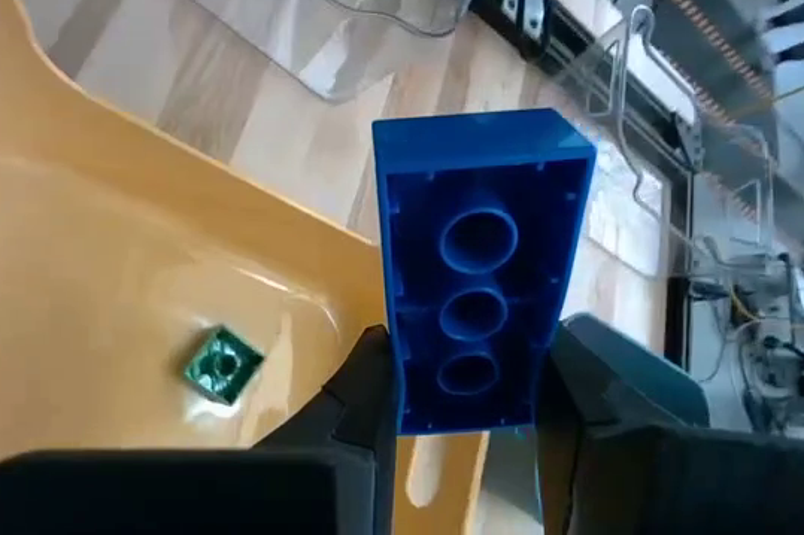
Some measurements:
Q1. Measured side to side, is the small green block at <225, 362> larger than 0.53 inches?
A1. Yes

Q2. Would you say the blue block at <484, 175> or the small green block at <225, 362> is farther from the camera? Use a full sentence.
A2. Measured from the camera, the farther of the blue block at <484, 175> and the small green block at <225, 362> is the small green block.

